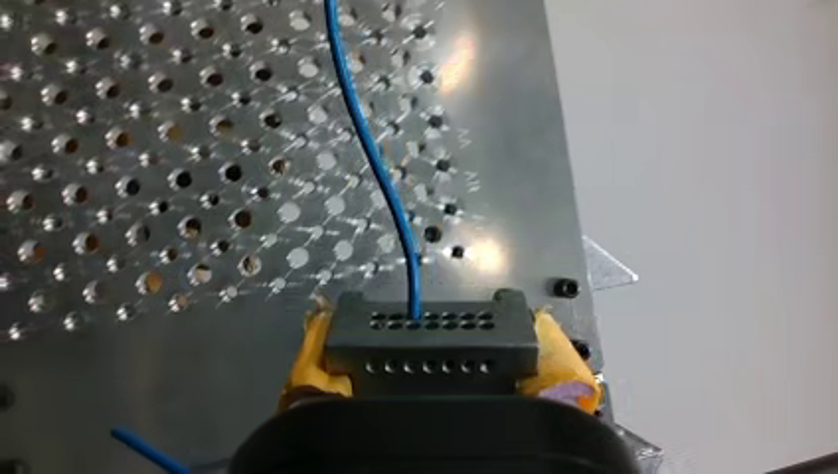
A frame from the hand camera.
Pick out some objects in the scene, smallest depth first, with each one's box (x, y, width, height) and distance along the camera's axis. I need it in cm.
1. black screw: [0, 385, 16, 28], 23.2 cm
2. perforated metal plate: [0, 0, 601, 472], 24.7 cm
3. black screw: [551, 278, 30, 20], 27.6 cm

